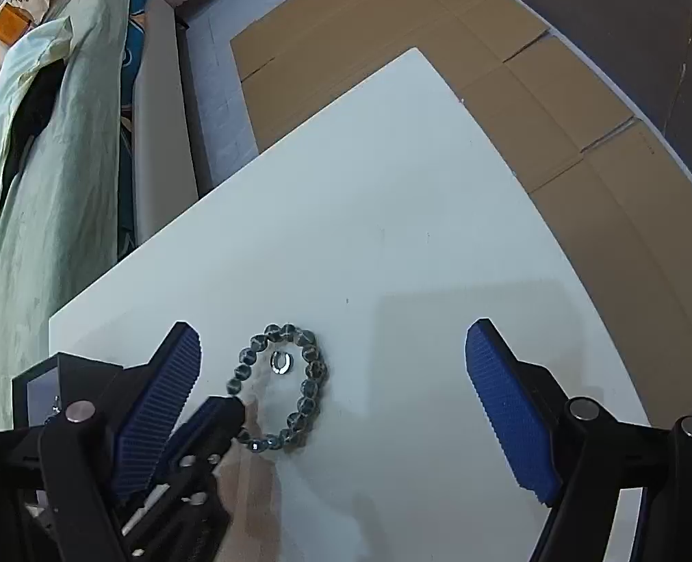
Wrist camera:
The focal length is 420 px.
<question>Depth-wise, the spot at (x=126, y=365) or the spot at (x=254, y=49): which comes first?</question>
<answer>the spot at (x=126, y=365)</answer>
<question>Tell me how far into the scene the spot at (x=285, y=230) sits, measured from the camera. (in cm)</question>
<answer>around 25.6cm</answer>
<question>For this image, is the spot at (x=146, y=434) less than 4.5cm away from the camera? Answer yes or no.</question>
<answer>no</answer>
